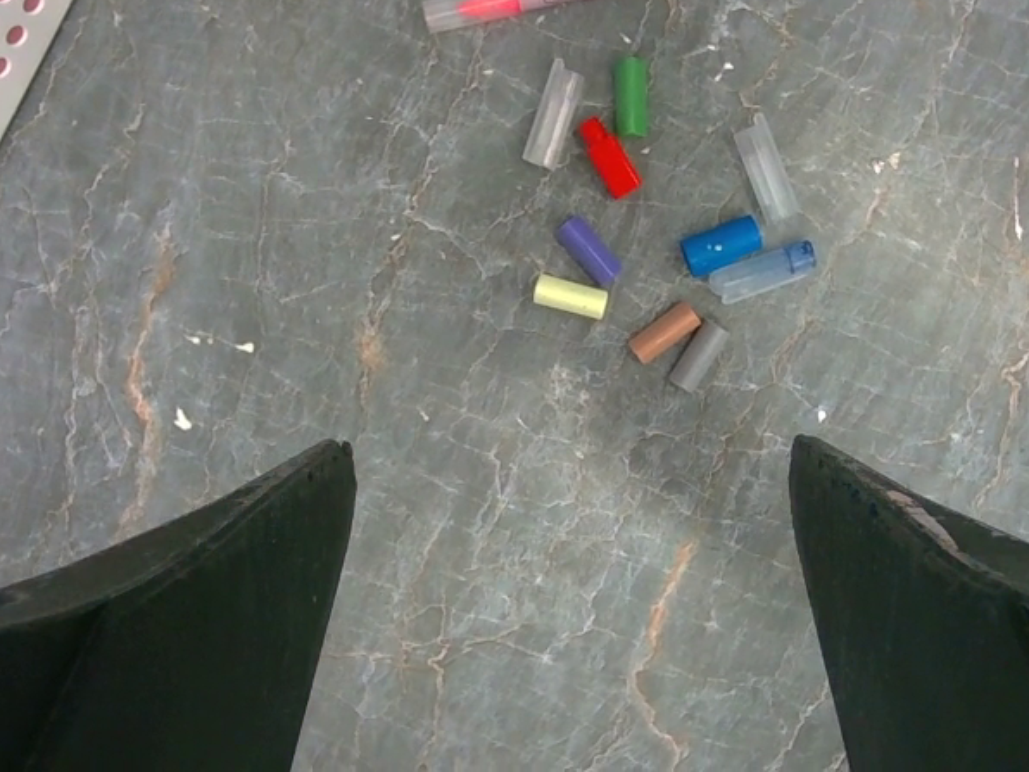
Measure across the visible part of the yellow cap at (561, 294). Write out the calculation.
True span ≈ 3.0 cm
Edges: (536, 288), (605, 305)
Apparent span = √((605 - 536)² + (305 - 288)²) = 71 px
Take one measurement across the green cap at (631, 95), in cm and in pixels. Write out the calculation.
True span ≈ 3.1 cm
Edges: (631, 56), (631, 137)
Apparent span = 137 - 56 = 81 px
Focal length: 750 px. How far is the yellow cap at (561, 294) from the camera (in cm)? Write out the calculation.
Distance from the camera = focal length × true span / apparent span = 750 × 3.0 / 71 = 31.7 cm
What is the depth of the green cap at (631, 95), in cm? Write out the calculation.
Distance from the camera = focal length × true span / apparent span = 750 × 3.1 / 81 = 28.7 cm
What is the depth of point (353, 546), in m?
0.346
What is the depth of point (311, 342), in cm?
33.2
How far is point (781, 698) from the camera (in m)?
0.344
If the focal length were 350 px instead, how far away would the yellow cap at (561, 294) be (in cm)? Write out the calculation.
Distance from the camera = focal length × true span / apparent span = 350 × 3.0 / 71 = 14.8 cm
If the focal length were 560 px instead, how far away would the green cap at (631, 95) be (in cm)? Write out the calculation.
Distance from the camera = focal length × true span / apparent span = 560 × 3.1 / 81 = 21.4 cm
